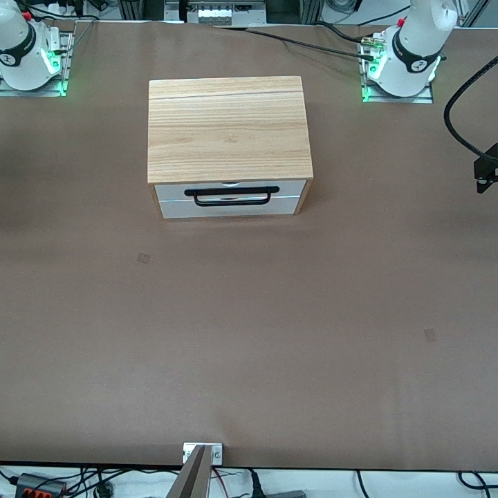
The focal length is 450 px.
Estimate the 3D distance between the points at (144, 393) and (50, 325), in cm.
27.4
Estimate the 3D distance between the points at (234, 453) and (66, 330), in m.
0.465
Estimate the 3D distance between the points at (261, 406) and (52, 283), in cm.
56.8
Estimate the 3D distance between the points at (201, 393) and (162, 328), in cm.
17.2
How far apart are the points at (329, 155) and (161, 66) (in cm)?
53.5
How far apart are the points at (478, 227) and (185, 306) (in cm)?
76.0
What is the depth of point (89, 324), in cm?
105.9
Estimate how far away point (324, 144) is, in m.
1.213
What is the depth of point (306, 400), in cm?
100.3
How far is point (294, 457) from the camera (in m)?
0.965
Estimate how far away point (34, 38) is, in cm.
119.2
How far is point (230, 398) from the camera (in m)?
1.004
